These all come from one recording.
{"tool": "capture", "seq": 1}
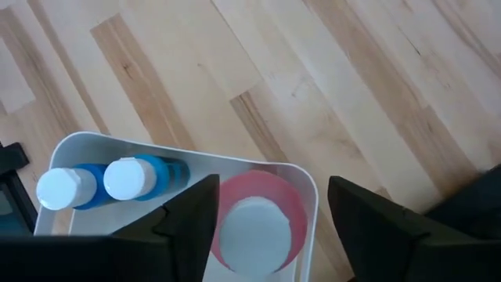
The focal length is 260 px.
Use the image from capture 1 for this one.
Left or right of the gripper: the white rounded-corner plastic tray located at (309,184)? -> Right
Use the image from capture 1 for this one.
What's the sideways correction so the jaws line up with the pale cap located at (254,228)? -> 0.009 m left
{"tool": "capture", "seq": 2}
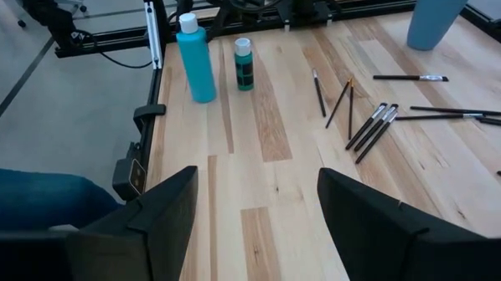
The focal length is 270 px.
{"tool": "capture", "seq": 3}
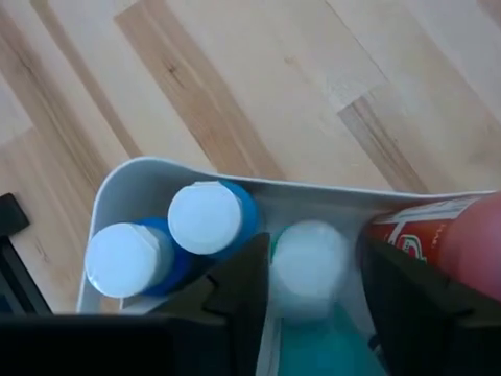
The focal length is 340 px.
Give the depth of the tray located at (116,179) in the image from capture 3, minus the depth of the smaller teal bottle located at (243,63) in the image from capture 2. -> -0.353 m
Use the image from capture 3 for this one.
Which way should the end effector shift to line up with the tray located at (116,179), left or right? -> Left
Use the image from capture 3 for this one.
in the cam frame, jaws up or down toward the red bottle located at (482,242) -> Up
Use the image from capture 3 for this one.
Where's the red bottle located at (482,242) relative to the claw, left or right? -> Right
